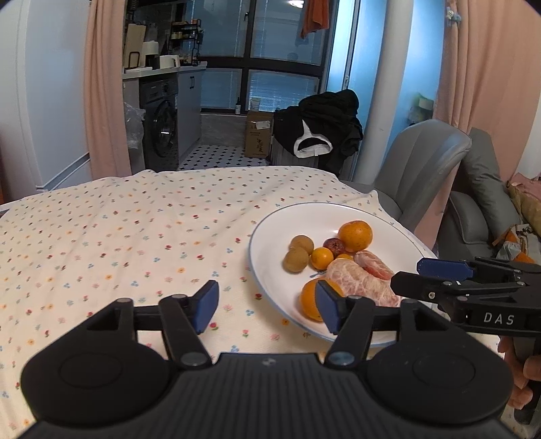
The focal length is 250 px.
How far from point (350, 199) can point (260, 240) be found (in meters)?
0.233

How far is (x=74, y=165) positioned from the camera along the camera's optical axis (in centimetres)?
81.1

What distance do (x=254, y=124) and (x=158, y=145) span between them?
1.023 metres

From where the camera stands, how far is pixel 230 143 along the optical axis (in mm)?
2627

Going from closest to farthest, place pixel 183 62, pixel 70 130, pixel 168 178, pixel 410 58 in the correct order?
pixel 168 178 → pixel 70 130 → pixel 410 58 → pixel 183 62

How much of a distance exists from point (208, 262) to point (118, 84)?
3.709ft

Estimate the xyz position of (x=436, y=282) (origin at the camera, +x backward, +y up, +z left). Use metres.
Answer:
(-0.137, -0.037, -0.111)

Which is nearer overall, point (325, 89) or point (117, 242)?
point (117, 242)

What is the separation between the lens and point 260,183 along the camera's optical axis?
1.449 feet

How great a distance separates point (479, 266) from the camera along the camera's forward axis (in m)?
0.159

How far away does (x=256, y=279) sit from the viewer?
0.212 meters

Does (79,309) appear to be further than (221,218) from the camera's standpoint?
No

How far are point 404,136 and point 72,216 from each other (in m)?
1.256

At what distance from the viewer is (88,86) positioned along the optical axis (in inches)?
29.02

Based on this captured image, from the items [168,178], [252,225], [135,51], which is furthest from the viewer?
[135,51]

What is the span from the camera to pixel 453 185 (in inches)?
43.46

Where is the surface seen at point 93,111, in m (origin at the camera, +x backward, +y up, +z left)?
(-0.823, 0.505, 0.765)

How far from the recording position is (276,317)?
8.89 inches

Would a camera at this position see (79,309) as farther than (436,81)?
No

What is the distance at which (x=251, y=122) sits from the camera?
2269mm

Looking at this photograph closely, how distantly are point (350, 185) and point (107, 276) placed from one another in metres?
1.141

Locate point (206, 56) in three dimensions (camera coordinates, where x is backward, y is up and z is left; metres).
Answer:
(-2.176, 1.810, 0.657)

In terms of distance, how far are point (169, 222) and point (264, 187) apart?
0.597 feet
